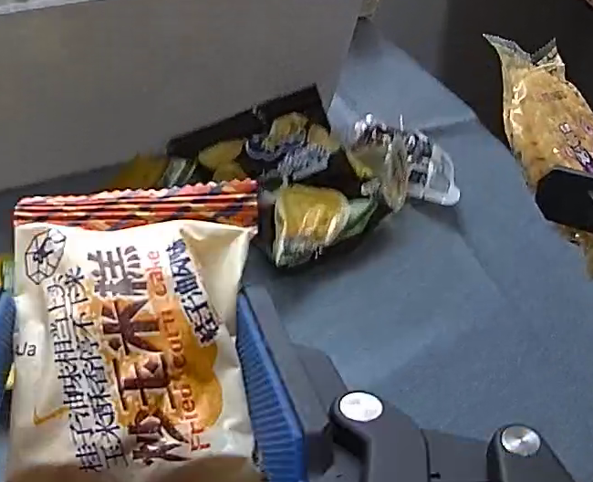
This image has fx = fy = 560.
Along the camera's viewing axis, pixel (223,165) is 33.0 cm out.
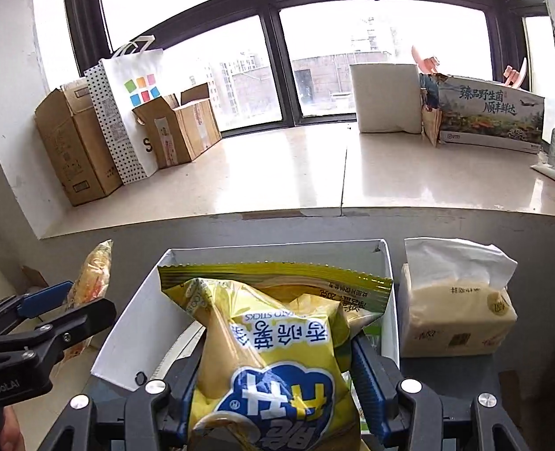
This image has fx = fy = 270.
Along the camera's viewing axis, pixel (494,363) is 22.3 cm out.
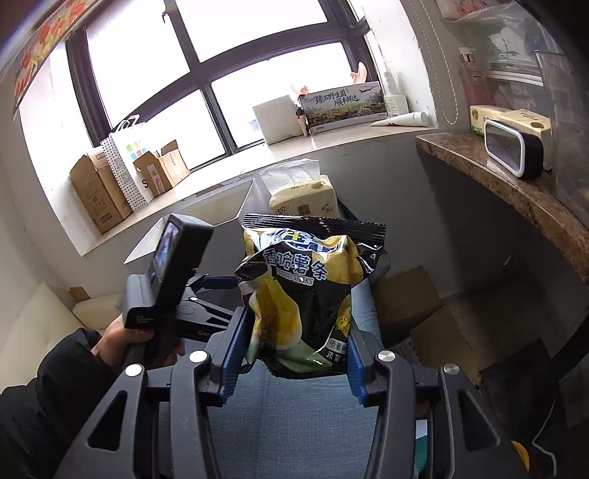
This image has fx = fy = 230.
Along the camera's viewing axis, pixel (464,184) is 51.2 cm out.
